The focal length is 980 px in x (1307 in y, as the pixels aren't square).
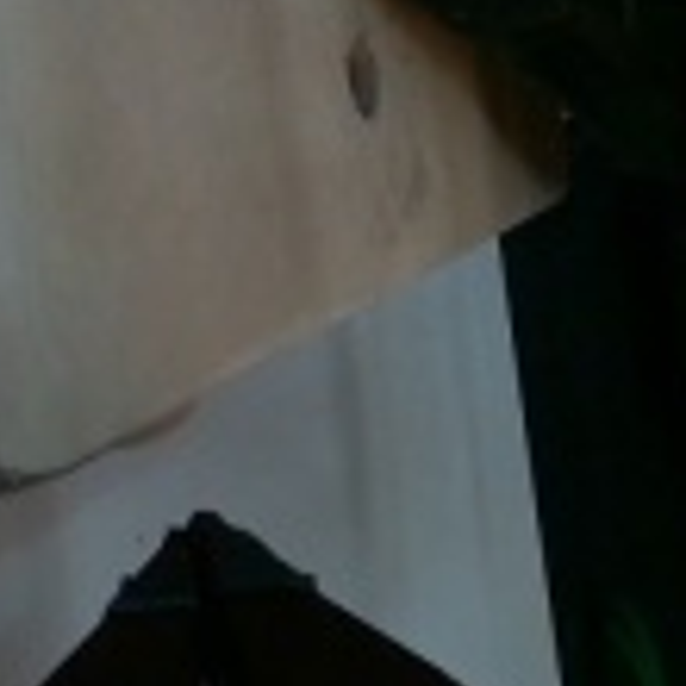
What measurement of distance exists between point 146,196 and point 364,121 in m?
0.06

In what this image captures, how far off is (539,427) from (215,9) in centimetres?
30.5

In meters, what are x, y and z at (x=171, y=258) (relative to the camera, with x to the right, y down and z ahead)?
(-0.022, -0.008, 0.123)

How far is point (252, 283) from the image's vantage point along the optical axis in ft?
0.45

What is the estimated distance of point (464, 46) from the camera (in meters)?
0.20

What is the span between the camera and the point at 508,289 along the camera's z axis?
407mm

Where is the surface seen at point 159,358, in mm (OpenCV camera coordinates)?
(-23, 1, 119)

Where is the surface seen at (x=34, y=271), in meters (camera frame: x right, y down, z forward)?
(-0.034, -0.006, 0.103)

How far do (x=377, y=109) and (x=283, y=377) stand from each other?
0.12 meters

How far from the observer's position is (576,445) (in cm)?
44.7

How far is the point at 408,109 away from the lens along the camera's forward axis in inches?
7.01

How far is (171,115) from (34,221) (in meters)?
0.03

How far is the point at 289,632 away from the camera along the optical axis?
10.6 cm

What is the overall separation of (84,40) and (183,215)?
2.2 cm

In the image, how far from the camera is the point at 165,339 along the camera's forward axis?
120 mm

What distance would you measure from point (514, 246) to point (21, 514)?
25.4 cm

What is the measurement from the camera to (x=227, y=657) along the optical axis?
11.3 centimetres

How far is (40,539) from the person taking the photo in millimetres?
212
